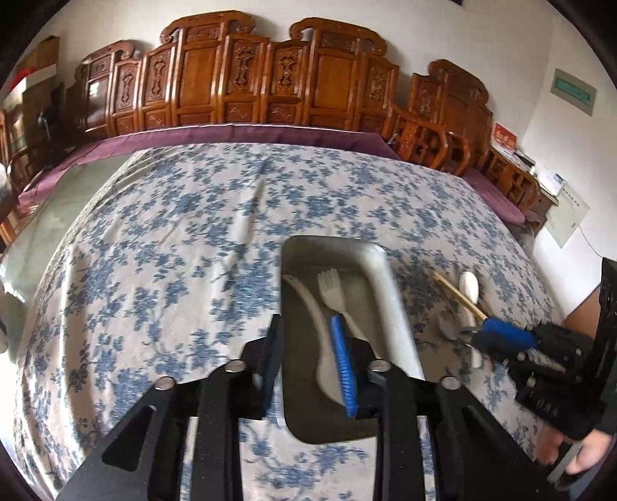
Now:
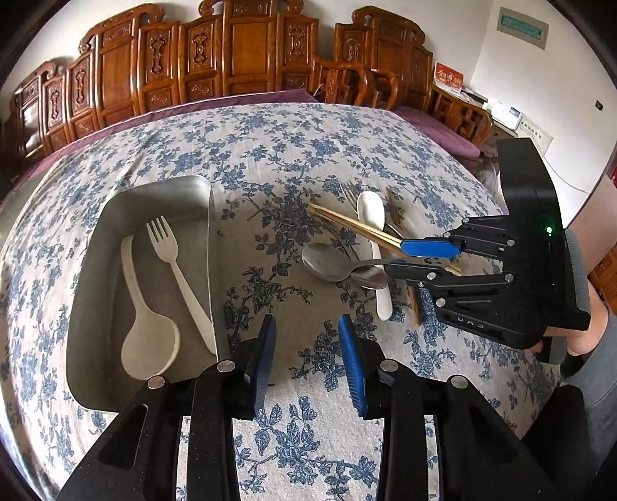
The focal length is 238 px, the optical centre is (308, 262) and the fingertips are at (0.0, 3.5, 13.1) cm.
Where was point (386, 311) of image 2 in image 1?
[477, 362]
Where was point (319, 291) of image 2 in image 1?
[441, 345]
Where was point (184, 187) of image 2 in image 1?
[355, 249]
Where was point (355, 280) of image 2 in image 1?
[461, 339]
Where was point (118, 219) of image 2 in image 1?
[287, 259]
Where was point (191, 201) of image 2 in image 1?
[354, 260]
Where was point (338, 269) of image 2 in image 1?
[453, 332]
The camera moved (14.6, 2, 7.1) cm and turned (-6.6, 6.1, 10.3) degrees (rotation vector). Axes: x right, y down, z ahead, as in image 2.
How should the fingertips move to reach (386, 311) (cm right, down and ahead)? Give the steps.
Match in image 1: (477, 362)
Lens distortion: too large to triangulate
Estimated depth ≈ 19.6 cm
Right of the camera ≈ 6.8 cm
Down from the camera ≈ 4.3 cm
From the fingertips = (right, down, depth) - fingertips = (6.8, 4.3, 19.6) - (0.0, 3.5, 13.1) = (6.8, 0.8, 6.5) cm
Between the fingers? no
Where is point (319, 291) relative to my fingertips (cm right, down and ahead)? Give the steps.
Match in image 1: (441, 345)
Lens distortion: too large to triangulate
Estimated depth ≈ 20.9 cm
Right of the camera = (x - centre x) · depth / focal length = (319 - 308) · 20.9 / 238 = 1.0 cm
Down from the camera = (y - centre y) · depth / focal length = (291 - 262) · 20.9 / 238 = 2.5 cm
From the fingertips = (right, down, depth) - fingertips = (1.0, 2.5, 20.9) - (0.0, 3.5, 13.1) = (1.0, -1.0, 7.8) cm
Between the fingers? no
